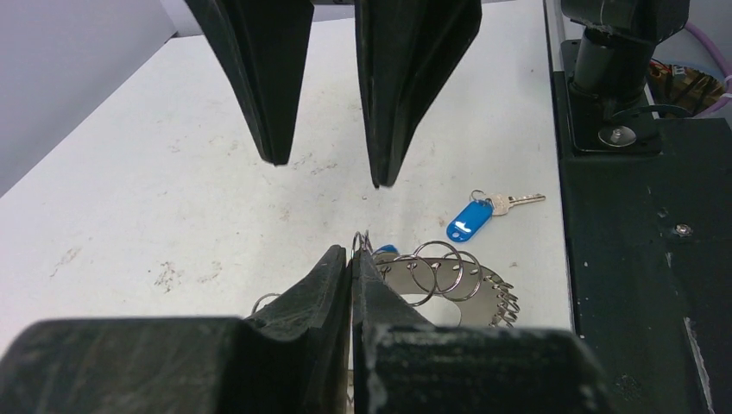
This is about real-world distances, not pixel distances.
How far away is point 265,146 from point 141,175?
0.394 metres

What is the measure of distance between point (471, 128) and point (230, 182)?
0.276m

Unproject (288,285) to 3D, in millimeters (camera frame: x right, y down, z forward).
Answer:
(-65, 63, 323)

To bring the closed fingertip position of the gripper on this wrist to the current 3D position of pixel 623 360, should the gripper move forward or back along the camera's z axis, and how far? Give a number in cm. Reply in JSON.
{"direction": "forward", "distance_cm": 8.5}

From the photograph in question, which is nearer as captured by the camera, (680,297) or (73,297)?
(680,297)

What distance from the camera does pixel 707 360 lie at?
0.225 meters

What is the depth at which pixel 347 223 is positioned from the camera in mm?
353

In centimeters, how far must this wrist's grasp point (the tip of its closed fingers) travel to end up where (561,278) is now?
20.1

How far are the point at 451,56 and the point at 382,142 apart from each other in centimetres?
4.7

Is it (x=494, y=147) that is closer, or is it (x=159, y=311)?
(x=159, y=311)

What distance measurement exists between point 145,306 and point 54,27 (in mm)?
546

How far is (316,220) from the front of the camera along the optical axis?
36.4 centimetres

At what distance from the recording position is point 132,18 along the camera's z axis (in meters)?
0.716

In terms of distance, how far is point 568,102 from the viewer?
0.384 m

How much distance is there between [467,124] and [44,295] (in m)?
0.475

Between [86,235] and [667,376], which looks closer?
[667,376]

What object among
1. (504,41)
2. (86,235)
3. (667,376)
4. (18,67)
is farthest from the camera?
(18,67)

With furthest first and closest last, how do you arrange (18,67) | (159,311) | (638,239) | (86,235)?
(18,67) > (86,235) > (159,311) > (638,239)

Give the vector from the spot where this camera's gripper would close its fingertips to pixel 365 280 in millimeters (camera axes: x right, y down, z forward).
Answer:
(6, 2, -45)

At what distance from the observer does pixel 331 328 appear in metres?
0.084

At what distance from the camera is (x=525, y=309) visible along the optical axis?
26.8 cm

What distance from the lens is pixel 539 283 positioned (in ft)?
0.911

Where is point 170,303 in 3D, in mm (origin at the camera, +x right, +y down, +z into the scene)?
(-176, 83, 337)

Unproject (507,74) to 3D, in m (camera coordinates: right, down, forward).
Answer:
(0.174, -0.165, 0.448)

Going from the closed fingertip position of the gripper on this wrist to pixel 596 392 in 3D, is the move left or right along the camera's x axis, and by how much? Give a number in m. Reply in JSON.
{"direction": "right", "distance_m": 0.024}

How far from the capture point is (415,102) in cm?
13.9

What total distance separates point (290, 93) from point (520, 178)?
251mm
